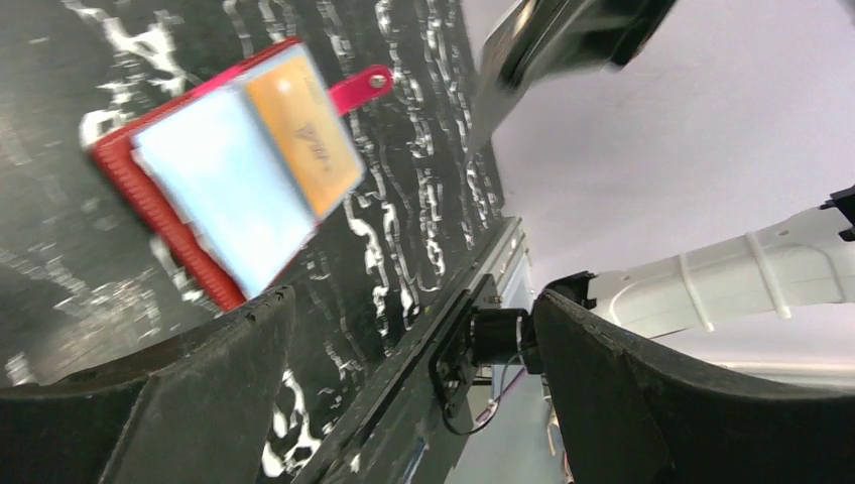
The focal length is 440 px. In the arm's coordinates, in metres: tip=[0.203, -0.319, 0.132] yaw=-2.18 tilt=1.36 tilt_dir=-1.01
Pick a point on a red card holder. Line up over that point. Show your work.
Red card holder: at (357, 90)
Spot straight below the gripper: (187, 311)
Gap right in the image ≈ 0.100 m
Gap up in the image ≈ 0.171 m
Image right, in the arm's axes = (cos(yaw), sin(yaw)) = (cos(-2.18), sin(-2.18)) = (-0.572, -0.820)
Image up, in the arm's axes = (-sin(yaw), cos(yaw)) = (0.820, -0.572)
Move = gap right × image right + gap up × image up = 0.100 × (-0.572, -0.820) + 0.171 × (0.820, -0.572) = (0.083, -0.180) m
Goal = tip + move = (0.203, -0.319) + (0.083, -0.180) = (0.286, -0.499) m
Length of the move = √(0.083² + (-0.180)²) = 0.198 m
Lined up to begin with (within 0.02 m)? 0.198 ≥ 0.02, so no
